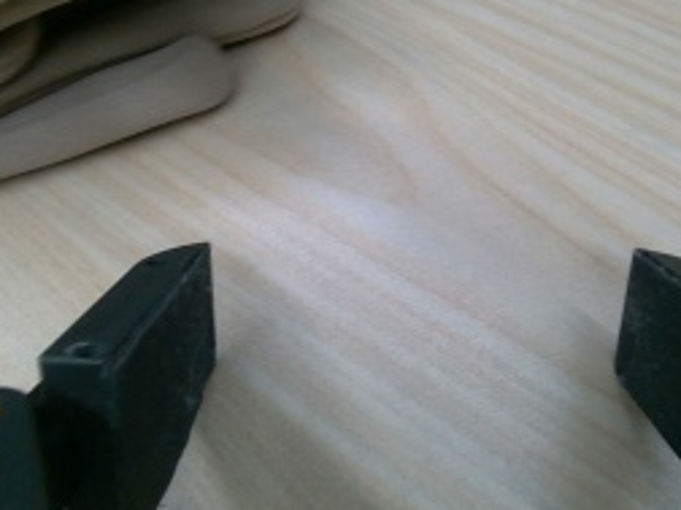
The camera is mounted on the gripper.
Measured from the camera, the spot at (71,268) is 11.9cm away.
Measured from the camera, the spot at (536,505) is 9.7cm away.
Measured from the camera, the spot at (476,430) is 10.3cm away.
Measured from the camera, the spot at (47,303) is 11.6cm away.
